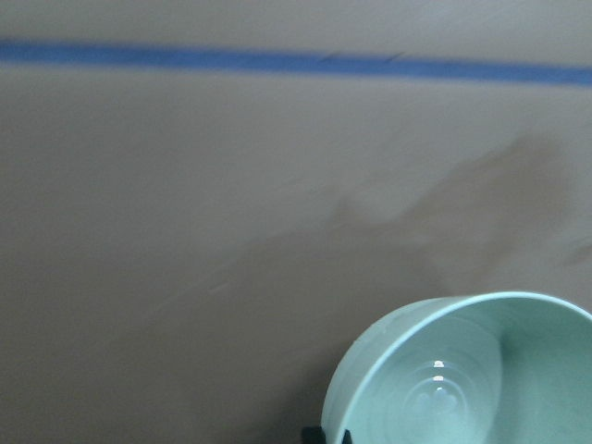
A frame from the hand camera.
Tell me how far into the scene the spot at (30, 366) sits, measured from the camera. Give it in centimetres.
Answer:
17.5 cm
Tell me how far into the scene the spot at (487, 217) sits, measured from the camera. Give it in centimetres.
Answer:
20.6 cm
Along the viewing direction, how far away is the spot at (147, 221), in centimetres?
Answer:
18.3 cm
